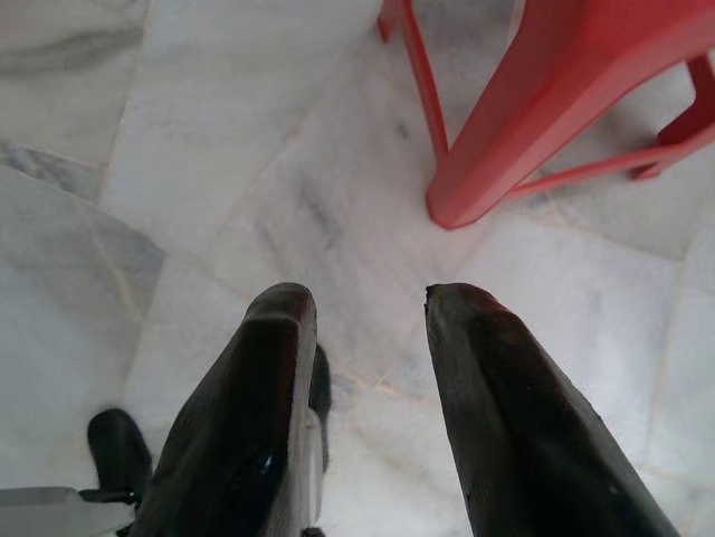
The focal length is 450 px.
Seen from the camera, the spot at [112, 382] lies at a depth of 26 inches.
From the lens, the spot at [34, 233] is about 27 inches away.
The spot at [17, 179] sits 27 inches from the camera.
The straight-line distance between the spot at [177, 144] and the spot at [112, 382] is 14 inches.
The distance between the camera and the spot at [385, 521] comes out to 25 inches.
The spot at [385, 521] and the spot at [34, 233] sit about 26 inches from each other.
